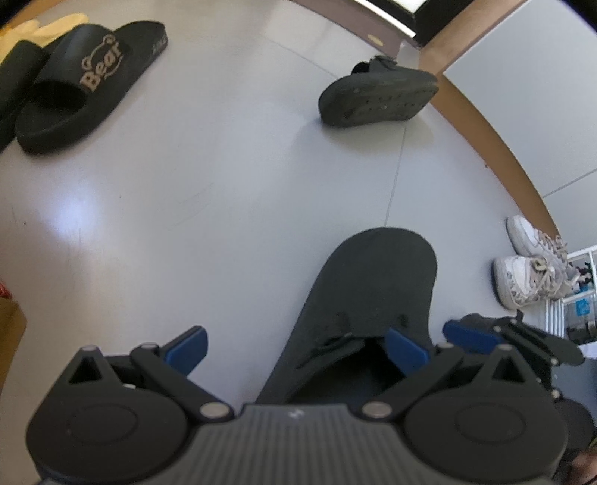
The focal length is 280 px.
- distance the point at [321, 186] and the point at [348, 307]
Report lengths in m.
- They're about 0.168 m apart.
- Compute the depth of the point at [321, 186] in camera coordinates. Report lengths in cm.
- It's about 32.6 cm away.
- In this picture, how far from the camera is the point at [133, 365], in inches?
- Roughly 3.0 in from the viewpoint.
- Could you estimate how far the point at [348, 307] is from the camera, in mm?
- The point at [348, 307] sits about 212 mm away.
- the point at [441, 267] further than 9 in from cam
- yes
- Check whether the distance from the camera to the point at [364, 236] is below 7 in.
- no
